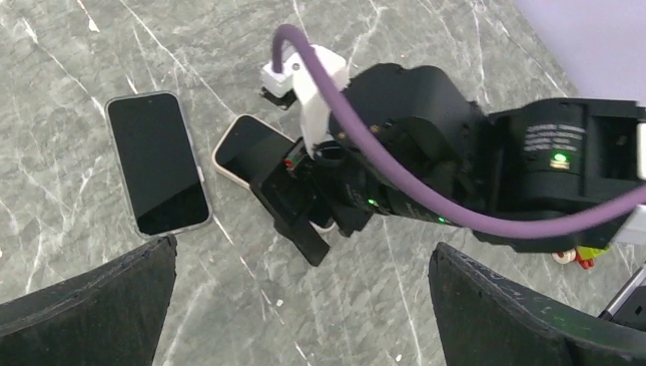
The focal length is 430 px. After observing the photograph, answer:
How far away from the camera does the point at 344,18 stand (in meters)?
0.587

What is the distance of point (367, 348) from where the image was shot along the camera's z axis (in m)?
0.450

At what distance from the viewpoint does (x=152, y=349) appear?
0.418 ft

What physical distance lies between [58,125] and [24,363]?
1.375ft

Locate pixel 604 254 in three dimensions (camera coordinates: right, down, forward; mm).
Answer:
(396, 100, 603)

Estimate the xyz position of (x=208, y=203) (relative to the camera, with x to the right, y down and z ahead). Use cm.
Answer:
(-11.8, 2.1, 44.4)

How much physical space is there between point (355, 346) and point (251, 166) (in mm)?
219

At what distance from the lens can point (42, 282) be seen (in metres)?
0.375

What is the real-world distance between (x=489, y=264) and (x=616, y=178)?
33.5 cm

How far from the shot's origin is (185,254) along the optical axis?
0.422 metres

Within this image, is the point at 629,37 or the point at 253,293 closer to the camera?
the point at 253,293

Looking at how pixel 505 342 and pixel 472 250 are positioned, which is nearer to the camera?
pixel 505 342

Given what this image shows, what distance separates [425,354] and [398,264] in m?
0.102

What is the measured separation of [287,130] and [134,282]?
39.9 centimetres

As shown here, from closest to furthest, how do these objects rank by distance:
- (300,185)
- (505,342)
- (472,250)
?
(505,342) → (300,185) → (472,250)

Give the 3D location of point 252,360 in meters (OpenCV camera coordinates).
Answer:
(-0.068, 0.171, 0.410)

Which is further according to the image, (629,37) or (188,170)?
(629,37)

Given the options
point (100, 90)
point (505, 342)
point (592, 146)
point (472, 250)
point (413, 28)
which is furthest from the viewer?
point (413, 28)

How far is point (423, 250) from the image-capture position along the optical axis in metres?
0.510

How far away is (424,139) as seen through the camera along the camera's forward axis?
0.760 ft

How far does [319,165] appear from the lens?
330 mm

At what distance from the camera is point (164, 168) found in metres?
0.434

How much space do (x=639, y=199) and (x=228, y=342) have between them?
34.7 cm
